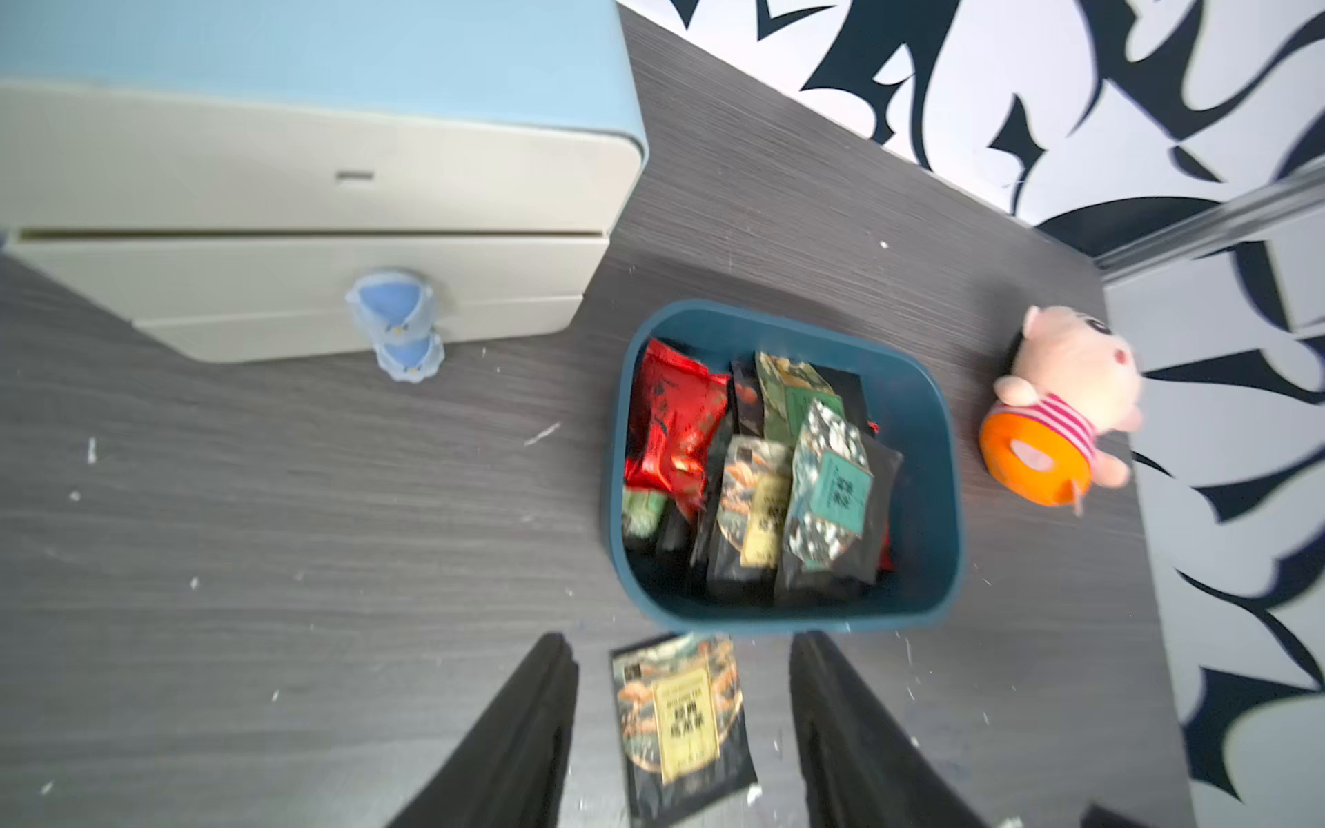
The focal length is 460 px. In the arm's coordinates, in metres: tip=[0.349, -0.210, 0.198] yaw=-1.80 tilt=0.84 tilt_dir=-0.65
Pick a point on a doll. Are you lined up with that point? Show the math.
Doll: pixel (1054, 415)
Going straight down, the gripper lands at: (537, 587)
Error right in the image ~ 0.406 m
Error up in the image ~ 0.115 m
Image right, in the arm's axes = (cos(yaw), sin(yaw)) = (cos(-1.80), sin(-1.80)) = (-0.227, -0.974)
Image up, in the arm's axes = (-sin(yaw), cos(yaw)) = (0.974, -0.227)
Move = error right * image right + error up * image up = 0.406 * (-0.227, -0.974) + 0.115 * (0.974, -0.227) = (0.020, -0.422) m
Goal = tip + move = (0.349, -0.210) + (0.020, -0.422) = (0.369, -0.632) m
Distance to move = sqrt(0.020**2 + (-0.422)**2) = 0.422 m
Lined up (within 0.02 m)? 0.422 >= 0.02, so no
